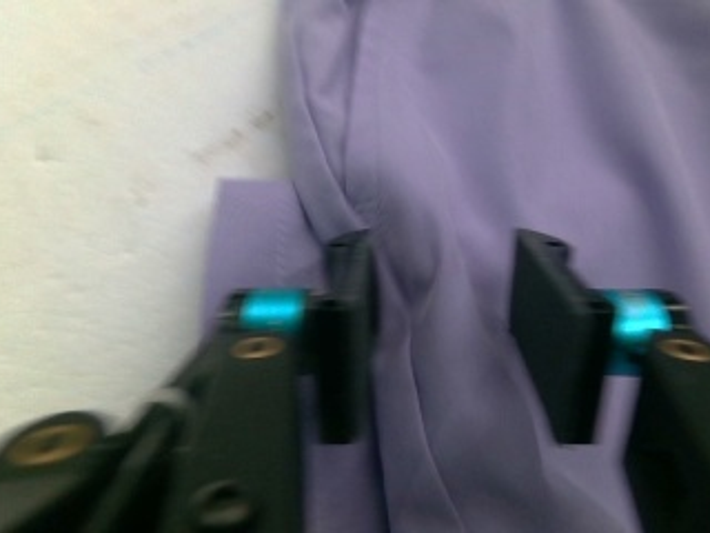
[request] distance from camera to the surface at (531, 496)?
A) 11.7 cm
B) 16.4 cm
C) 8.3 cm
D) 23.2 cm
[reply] C)
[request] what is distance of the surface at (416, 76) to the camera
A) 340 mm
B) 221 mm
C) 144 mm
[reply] C)
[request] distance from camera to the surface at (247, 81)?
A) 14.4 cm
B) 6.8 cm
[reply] A)
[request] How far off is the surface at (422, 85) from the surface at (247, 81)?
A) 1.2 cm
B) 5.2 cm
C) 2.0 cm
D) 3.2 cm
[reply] B)
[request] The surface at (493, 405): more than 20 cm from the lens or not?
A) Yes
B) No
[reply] B)
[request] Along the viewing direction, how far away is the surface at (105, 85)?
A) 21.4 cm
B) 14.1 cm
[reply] B)
